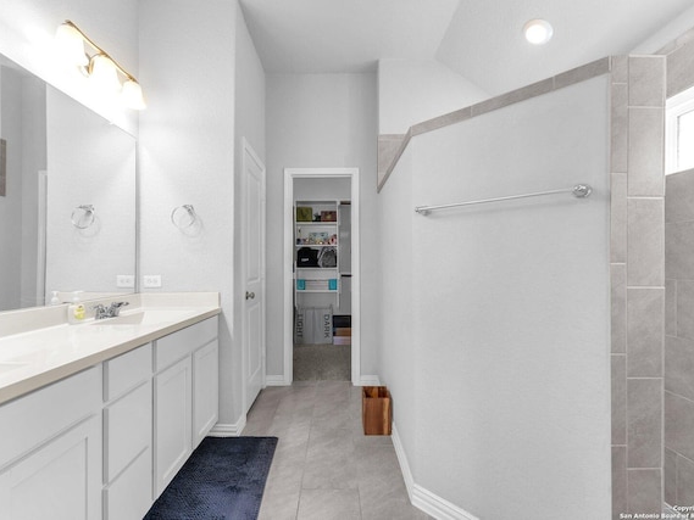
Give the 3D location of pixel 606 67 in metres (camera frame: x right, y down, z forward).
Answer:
(0.80, -0.60, 1.18)

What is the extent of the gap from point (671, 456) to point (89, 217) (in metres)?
3.07

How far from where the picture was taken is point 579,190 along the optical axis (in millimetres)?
1229

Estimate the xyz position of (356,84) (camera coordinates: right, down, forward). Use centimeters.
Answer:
(9, -171, 364)

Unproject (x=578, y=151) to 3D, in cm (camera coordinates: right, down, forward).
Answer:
(76, -36, 126)

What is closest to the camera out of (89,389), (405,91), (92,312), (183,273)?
(89,389)

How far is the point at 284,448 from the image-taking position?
7.63 ft

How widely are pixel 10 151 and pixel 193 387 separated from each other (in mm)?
1381

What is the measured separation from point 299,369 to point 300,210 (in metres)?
2.40

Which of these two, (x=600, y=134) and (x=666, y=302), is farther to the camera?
(x=666, y=302)

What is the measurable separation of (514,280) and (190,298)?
6.40 feet

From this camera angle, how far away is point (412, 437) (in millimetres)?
1845

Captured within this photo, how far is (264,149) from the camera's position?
11.5 ft

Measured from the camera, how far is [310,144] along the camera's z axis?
3.59 m

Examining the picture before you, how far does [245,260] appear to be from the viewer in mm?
2725

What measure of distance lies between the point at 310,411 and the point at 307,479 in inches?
35.2

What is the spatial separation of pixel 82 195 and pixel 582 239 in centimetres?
237

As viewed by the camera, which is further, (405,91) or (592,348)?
(405,91)

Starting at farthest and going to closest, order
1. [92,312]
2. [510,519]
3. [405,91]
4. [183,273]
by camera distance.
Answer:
[405,91] > [183,273] > [92,312] > [510,519]

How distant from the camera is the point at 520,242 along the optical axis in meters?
1.42

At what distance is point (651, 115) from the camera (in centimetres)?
117

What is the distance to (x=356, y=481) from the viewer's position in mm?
1998
